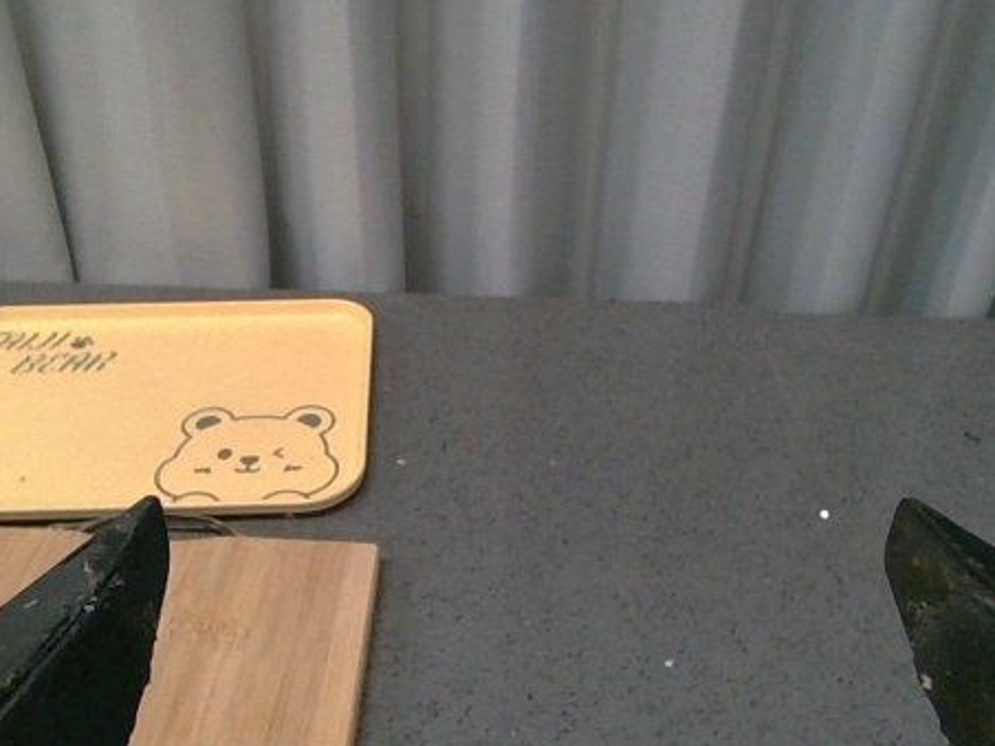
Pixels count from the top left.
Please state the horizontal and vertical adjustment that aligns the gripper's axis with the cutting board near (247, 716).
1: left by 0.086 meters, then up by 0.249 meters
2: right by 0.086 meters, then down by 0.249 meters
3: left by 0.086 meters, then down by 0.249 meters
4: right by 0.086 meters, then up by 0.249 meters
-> 3: left by 0.086 meters, then down by 0.249 meters
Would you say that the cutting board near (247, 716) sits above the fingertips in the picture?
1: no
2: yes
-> 1: no
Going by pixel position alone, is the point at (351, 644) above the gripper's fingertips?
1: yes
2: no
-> 2: no
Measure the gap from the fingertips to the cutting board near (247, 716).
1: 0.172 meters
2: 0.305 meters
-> 2: 0.305 meters
